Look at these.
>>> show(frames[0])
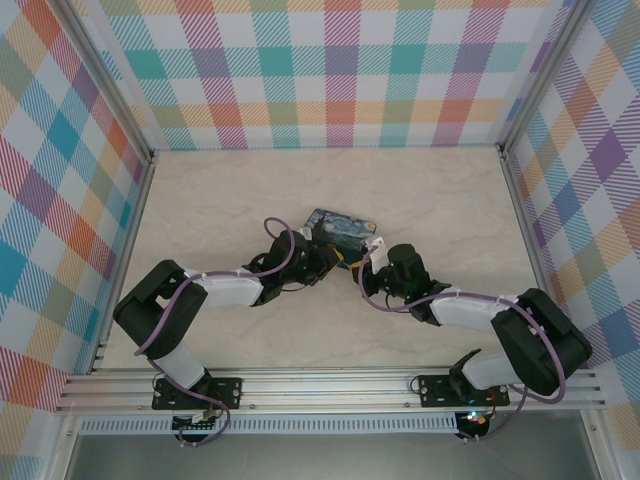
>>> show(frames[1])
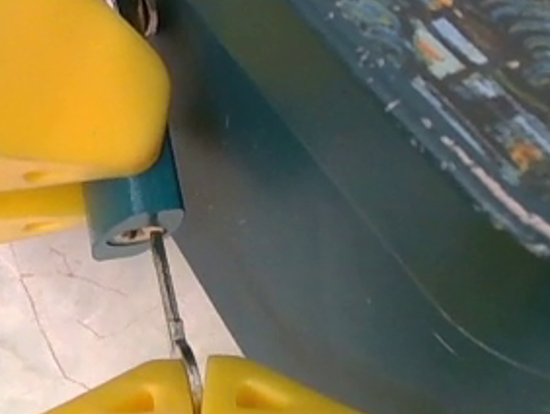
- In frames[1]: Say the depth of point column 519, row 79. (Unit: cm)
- About 7.9cm from the camera.
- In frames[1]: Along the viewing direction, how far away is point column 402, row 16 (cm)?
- Close to 8.3cm.
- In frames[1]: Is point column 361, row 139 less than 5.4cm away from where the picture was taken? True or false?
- false
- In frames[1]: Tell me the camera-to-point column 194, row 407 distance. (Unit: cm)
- Its depth is about 8.1cm.
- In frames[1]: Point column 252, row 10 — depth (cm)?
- Its depth is about 9.1cm.
